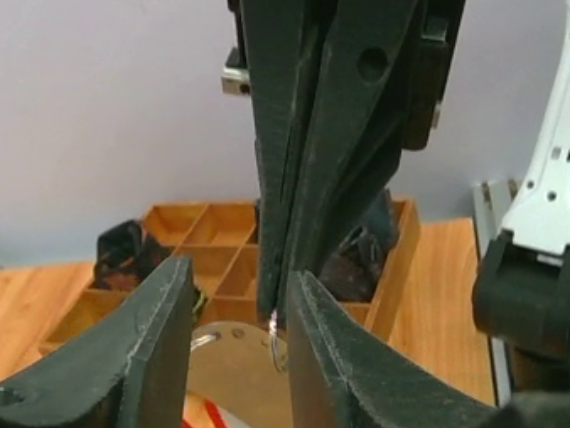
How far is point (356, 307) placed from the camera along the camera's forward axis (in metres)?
0.609

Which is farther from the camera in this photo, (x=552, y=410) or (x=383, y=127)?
(x=383, y=127)

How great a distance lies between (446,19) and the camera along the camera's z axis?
0.203 metres

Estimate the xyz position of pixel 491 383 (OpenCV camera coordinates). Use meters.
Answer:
(0.171, 0.141, 0.565)

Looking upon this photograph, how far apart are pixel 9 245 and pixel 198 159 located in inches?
14.00

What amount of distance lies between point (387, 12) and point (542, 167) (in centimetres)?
33.1

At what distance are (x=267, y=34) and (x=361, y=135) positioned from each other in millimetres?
44

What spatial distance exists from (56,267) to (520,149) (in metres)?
0.614

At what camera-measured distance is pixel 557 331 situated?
43.3 cm

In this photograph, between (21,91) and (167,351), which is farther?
(21,91)

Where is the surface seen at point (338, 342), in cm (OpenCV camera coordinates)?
(0.8, 1.9, 9.8)

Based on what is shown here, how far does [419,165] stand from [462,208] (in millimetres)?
79

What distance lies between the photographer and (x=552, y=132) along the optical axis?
463mm

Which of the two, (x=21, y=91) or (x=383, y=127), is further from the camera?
(x=21, y=91)

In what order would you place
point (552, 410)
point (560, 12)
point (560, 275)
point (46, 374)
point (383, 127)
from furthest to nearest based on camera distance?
point (560, 12)
point (560, 275)
point (383, 127)
point (46, 374)
point (552, 410)

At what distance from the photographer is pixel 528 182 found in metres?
0.471

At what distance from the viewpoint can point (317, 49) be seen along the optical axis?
17.9 cm

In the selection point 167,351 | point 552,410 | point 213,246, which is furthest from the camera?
point 213,246

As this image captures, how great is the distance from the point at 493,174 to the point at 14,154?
24.36 inches

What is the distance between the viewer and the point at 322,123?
18.1 centimetres

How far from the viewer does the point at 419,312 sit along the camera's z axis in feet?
2.140

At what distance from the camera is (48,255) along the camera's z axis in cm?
96.9

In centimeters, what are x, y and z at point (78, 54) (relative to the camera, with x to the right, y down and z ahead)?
(-24.9, -19.2, 77.3)
